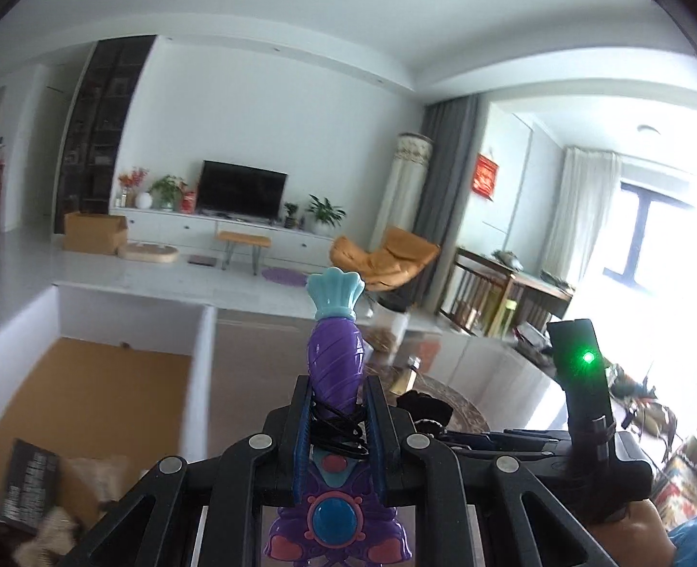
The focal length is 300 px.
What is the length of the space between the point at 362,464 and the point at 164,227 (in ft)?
10.11

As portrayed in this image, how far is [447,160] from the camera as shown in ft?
9.10

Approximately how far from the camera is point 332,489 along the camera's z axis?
0.09 m

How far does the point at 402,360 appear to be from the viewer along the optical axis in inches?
25.61

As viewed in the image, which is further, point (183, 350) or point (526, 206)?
point (526, 206)

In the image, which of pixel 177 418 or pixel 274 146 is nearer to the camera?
pixel 177 418

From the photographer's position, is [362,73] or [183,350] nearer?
[183,350]

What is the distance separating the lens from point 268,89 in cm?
258.3

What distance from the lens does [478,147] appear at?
253.4 centimetres

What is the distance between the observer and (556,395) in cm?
66.0

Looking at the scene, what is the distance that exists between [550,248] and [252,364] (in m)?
3.69

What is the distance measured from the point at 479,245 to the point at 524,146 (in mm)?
1361

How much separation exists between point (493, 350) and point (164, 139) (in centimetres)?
327.8

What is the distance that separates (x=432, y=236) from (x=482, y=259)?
1.944 ft

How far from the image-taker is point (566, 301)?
2.57 m

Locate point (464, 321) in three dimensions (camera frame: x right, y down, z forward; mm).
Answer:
(1082, 334, 2605)

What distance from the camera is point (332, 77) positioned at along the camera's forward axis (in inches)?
107.84

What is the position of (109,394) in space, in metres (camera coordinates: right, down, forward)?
(-0.325, 0.145, 0.286)

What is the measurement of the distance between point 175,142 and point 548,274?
4.18 m

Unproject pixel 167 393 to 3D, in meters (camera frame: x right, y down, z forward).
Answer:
(-0.254, 0.149, 0.339)

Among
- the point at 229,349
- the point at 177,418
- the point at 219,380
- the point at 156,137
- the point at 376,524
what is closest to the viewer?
the point at 376,524

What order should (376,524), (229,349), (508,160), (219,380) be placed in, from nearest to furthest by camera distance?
(376,524) < (219,380) < (229,349) < (508,160)

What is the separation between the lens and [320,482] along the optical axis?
0.09 meters
